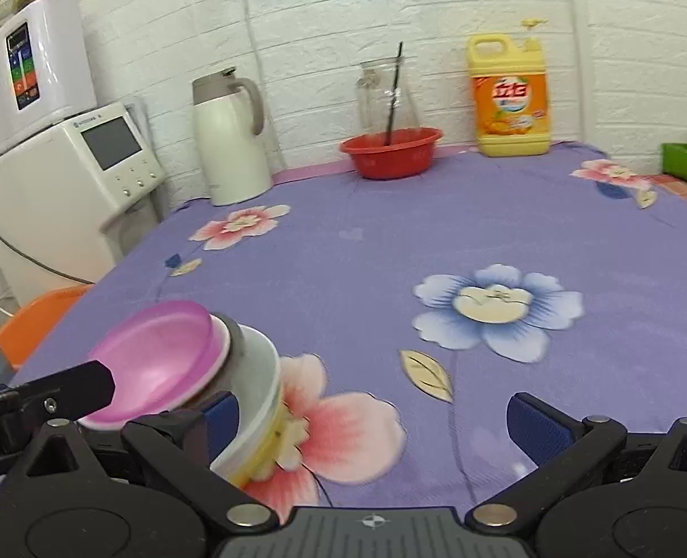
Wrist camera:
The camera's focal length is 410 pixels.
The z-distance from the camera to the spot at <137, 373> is twenty-five centimetres.
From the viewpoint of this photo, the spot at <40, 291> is eighty centimetres away.
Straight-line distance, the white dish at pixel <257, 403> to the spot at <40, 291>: eighty-nine centimetres.
